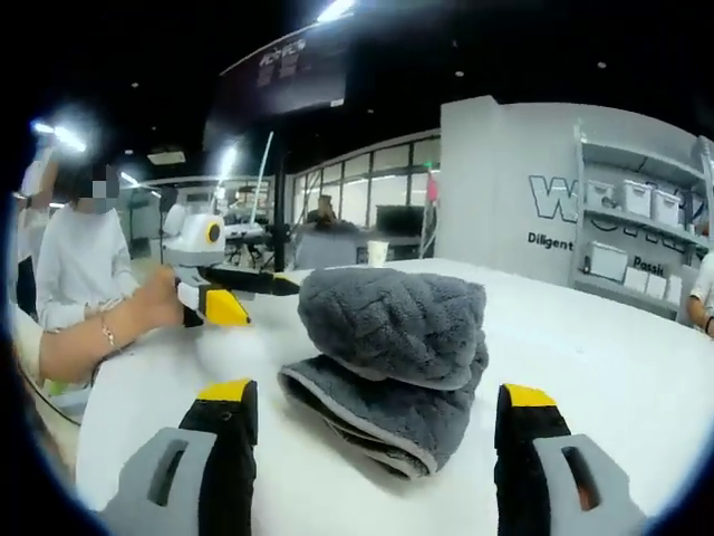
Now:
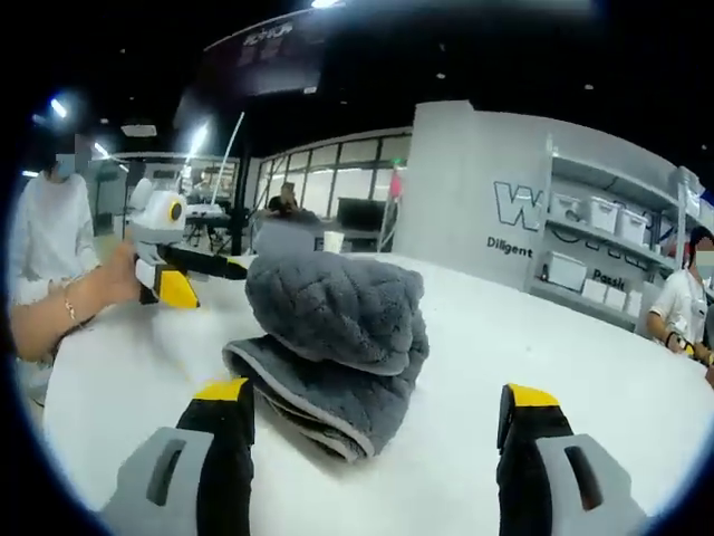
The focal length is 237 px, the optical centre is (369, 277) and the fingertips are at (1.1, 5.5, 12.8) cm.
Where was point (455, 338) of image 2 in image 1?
[509, 344]
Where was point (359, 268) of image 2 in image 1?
[422, 285]
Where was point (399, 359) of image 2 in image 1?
[463, 373]
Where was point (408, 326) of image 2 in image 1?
[474, 340]
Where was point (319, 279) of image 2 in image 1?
[380, 299]
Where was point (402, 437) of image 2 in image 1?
[463, 451]
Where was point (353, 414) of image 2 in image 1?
[418, 433]
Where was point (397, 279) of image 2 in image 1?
[463, 294]
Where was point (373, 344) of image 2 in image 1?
[438, 362]
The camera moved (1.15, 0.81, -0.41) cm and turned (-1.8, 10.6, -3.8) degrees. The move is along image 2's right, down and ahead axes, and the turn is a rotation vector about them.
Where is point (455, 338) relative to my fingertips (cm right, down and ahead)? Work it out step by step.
Same point in image 1: (509, 344)
Lens distortion: too large to triangulate
Estimated depth ≈ 34.2 cm
Right of the camera ≈ 13.3 cm
Down from the camera ≈ 9.5 cm
Offset = (right, down, depth) - fingertips = (13.3, 9.5, 34.2) - (1.1, 5.5, 12.8) = (12.2, 4.0, 21.4) cm
Between the fingers? no
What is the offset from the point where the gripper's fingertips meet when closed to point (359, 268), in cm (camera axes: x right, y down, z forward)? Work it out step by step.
Same point in image 1: (422, 285)
Lens distortion: small
Corrected for the turn = (422, 285) rotated by (1.8, -10.6, 3.8) degrees = (377, 279)
Parallax in x = 377 - 359 = 18 px
Pixels from centre = 377 - 369 = 8 px
Depth = (focal length · move right - pixels from centre · move ahead) / parallax = (237 · 1.15 - 8 · (-0.41)) / 18 = (272.55 - (-3.28)) / 18 = 275.83 / 18 = 15.3 cm
Right of the camera = (x - centre x) · depth / focal length = (359 - 369) · 15.3 / 237 = -0.6 cm
Down from the camera = (y - centre y) · depth / focal length = (268 - 277) · 15.3 / 237 = -0.6 cm
Offset = (right, down, depth) - fingertips = (-0.6, -0.6, 15.3) - (1.1, 5.5, 12.8) = (-1.7, -6.1, 2.5) cm
Between the fingers? no
